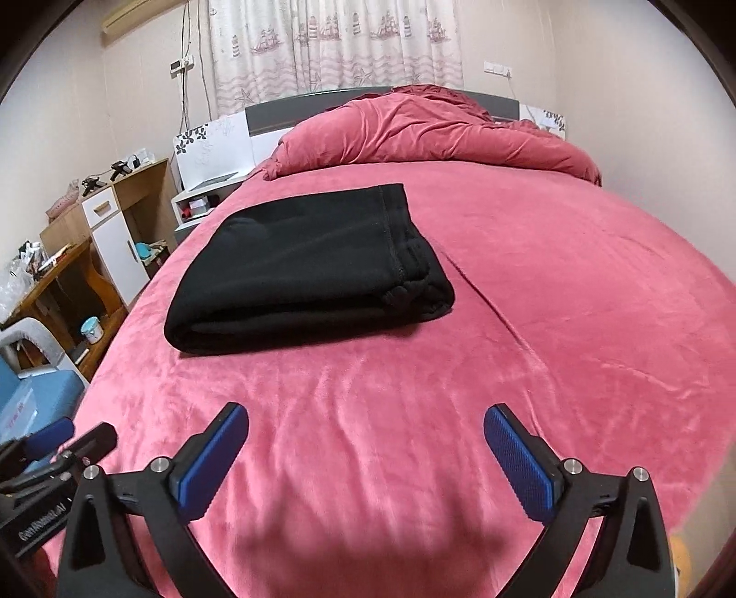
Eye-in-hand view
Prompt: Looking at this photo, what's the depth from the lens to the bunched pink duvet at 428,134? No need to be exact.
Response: 94 cm.

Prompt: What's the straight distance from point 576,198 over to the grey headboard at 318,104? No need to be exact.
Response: 151 cm.

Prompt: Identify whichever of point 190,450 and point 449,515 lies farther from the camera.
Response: Point 449,515.

